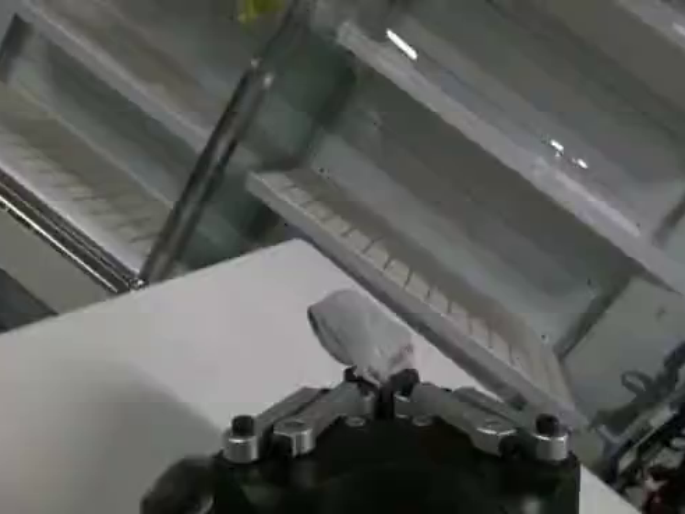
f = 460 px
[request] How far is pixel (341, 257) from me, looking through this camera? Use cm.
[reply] 101.0 cm, roughly.
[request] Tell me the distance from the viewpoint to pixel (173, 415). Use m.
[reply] 0.289 m from the camera.
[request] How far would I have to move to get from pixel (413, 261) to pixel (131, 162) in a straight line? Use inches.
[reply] About 35.2 in.
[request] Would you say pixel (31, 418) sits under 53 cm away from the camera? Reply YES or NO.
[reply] YES
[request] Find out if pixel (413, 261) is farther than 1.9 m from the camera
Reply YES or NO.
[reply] NO
